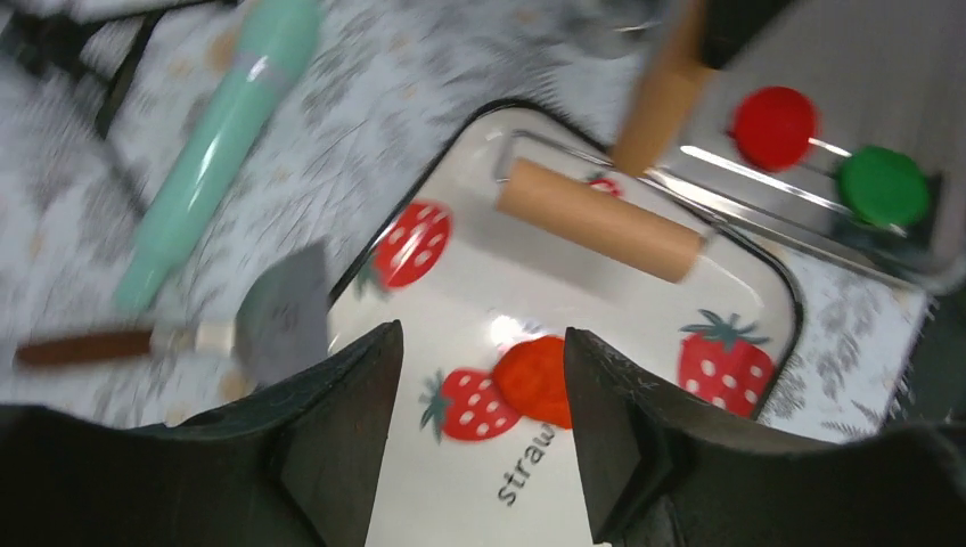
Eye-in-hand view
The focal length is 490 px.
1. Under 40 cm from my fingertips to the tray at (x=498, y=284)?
yes
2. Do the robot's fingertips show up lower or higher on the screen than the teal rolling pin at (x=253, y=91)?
lower
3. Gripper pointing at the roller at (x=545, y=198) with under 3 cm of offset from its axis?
no
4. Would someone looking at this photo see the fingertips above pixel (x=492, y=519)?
yes
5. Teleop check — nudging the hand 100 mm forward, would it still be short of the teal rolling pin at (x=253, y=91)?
yes
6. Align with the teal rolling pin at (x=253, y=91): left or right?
left
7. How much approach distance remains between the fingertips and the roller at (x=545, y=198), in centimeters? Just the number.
10.3
